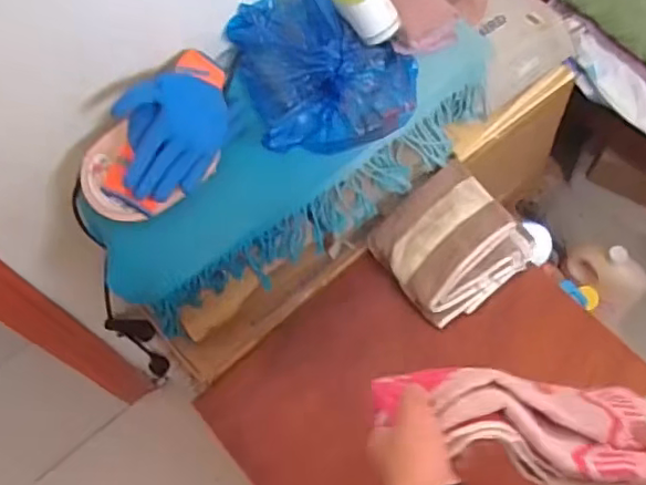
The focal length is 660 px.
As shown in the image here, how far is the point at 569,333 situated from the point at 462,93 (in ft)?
1.202

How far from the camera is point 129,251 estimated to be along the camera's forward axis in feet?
2.496

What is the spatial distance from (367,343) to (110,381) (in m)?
0.564

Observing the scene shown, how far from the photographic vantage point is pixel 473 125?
994 millimetres

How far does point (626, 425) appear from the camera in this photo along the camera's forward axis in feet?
1.757

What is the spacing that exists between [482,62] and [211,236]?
45.6cm

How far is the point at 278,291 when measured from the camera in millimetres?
917

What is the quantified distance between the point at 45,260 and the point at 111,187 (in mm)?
261

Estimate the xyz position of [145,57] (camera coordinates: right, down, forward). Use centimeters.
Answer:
(-24.3, -25.4, 91.9)

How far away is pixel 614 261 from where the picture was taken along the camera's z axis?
113.8 cm

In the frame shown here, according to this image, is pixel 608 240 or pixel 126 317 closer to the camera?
pixel 126 317

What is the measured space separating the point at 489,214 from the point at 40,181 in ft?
1.966

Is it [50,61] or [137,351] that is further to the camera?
[137,351]

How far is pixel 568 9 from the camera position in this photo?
3.497ft

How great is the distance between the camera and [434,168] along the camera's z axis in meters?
0.944

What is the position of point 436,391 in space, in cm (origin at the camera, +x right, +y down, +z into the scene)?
(9.0, 11.8, 52.5)

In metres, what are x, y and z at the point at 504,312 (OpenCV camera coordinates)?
(0.247, 0.095, 0.894)

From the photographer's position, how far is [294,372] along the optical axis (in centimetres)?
90.6

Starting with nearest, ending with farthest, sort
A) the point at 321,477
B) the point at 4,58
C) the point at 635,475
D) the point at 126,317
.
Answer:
1. the point at 635,475
2. the point at 4,58
3. the point at 321,477
4. the point at 126,317

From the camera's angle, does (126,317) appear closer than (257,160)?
No

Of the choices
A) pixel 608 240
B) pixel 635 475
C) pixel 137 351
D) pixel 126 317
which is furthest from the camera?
pixel 608 240

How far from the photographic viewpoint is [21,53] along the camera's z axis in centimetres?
77.1

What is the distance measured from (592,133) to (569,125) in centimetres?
5.1
